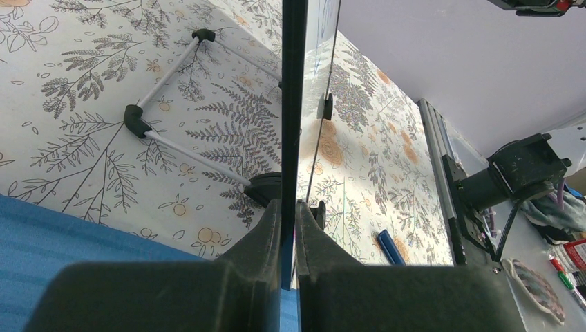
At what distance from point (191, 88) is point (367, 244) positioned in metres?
0.24

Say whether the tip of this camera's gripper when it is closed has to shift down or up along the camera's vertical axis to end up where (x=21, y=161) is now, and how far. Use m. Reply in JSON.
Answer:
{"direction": "up", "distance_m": 0.023}

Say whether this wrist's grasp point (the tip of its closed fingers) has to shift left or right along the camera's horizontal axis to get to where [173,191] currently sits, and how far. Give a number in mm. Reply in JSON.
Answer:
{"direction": "left", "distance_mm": 83}

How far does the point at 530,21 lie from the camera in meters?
0.61

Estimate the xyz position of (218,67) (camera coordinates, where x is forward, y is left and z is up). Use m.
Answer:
(0.315, 0.081, 0.108)

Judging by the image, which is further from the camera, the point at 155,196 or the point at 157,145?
the point at 157,145

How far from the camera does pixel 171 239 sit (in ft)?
0.63

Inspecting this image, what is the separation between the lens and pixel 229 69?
1.066 ft

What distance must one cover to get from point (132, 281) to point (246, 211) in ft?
0.69

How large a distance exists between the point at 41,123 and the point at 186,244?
0.375ft

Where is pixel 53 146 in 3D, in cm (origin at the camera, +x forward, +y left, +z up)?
(17.5, 14.4, 1.3)

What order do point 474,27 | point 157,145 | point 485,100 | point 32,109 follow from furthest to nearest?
point 485,100, point 474,27, point 157,145, point 32,109

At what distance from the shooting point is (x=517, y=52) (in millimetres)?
648

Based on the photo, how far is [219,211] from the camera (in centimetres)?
22.5

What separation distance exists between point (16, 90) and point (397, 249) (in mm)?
350

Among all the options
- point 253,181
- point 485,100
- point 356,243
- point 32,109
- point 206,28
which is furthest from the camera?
point 485,100

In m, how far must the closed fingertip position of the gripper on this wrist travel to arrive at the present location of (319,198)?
0.16

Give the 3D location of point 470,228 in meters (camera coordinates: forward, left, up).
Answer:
(0.478, -0.287, -0.096)

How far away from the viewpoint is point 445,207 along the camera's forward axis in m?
0.50

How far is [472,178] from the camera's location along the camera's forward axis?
1.736 feet

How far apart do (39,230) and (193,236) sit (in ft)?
0.27

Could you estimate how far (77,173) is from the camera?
0.18m

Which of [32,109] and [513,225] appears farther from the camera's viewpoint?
[513,225]

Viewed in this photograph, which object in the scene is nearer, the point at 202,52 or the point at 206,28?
the point at 202,52

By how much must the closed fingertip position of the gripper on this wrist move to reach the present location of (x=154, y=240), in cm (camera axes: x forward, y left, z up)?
(3.4, 8.5, -2.5)

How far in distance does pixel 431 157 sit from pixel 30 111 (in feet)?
2.03

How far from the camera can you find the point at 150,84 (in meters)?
0.25
